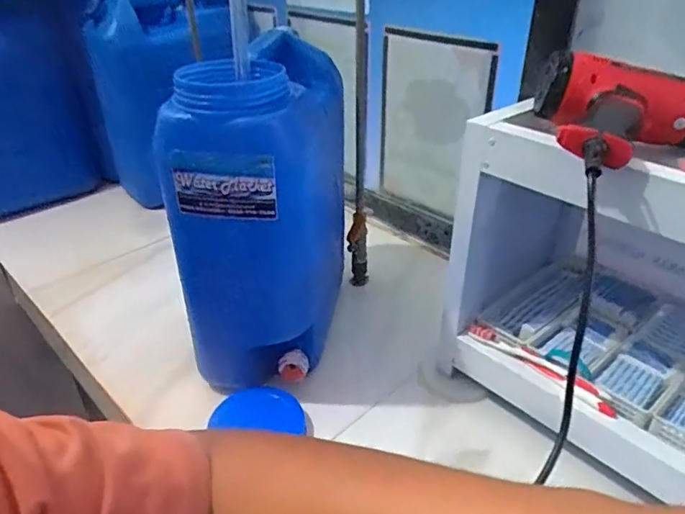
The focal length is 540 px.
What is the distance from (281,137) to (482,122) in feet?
0.688

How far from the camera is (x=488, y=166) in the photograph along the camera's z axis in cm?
57.3

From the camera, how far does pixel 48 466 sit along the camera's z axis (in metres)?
0.242

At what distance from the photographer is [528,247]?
29.66 inches

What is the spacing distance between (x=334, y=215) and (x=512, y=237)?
0.241 metres

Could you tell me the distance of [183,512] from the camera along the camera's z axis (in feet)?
0.885

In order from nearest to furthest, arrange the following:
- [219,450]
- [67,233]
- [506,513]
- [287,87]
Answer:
[506,513] → [219,450] → [287,87] → [67,233]

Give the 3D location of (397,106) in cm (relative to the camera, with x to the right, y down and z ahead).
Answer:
(10.2, -27.9, 100.2)

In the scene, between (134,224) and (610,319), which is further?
(134,224)

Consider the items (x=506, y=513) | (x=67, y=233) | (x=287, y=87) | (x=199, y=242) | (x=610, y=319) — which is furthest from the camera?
(x=67, y=233)

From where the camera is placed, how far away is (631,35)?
70.4cm

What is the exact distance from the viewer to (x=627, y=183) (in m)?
0.463

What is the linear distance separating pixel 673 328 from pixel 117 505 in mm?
690

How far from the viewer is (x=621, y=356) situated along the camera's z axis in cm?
65.3

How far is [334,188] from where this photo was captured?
753mm

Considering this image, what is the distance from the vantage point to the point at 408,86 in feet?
3.144

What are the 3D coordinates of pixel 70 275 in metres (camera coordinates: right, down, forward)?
(-0.515, 0.035, 1.024)

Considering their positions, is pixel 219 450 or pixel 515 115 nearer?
pixel 219 450

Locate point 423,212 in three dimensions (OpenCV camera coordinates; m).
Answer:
(0.158, -0.088, 1.054)

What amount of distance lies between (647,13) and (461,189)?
0.358 meters

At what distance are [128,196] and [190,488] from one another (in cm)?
113.4

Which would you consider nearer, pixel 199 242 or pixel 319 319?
pixel 199 242

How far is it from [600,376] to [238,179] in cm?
46.5
